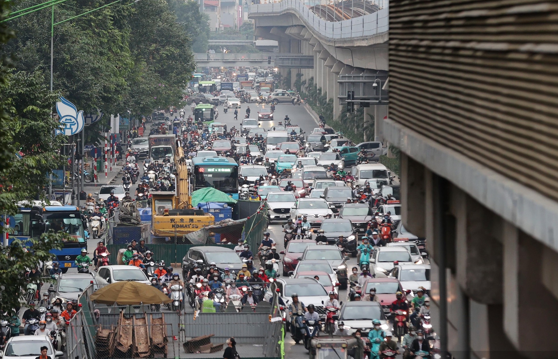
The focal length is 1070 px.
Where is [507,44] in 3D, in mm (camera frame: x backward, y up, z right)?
(-6797, 856, 1442)

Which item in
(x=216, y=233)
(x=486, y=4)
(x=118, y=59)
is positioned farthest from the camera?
(x=118, y=59)

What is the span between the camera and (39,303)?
31.8 metres

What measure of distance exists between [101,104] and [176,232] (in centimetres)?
1836

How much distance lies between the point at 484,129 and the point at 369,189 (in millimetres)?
45462

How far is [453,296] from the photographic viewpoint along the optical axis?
1008 cm

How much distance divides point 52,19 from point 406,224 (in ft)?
114

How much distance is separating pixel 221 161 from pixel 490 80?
42.8 m

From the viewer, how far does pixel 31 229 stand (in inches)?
1483

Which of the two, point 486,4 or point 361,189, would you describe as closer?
point 486,4

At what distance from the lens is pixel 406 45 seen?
1101 cm

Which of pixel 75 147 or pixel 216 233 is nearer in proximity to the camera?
pixel 216 233

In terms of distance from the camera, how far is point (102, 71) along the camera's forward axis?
56384 millimetres

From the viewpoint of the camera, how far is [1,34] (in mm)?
10252

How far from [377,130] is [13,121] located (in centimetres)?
6298

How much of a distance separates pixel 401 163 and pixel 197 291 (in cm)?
1920

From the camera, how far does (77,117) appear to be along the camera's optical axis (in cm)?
4356

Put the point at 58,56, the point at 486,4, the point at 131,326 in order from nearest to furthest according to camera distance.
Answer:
1. the point at 486,4
2. the point at 131,326
3. the point at 58,56

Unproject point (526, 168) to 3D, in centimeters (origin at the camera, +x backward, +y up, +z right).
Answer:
(-631, 7, 146)

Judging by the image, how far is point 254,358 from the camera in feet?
72.4

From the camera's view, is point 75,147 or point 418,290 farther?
point 75,147

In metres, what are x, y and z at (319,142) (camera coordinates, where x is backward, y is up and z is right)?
(-77.43, 2.65, 2.89)

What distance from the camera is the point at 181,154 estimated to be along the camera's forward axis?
162ft
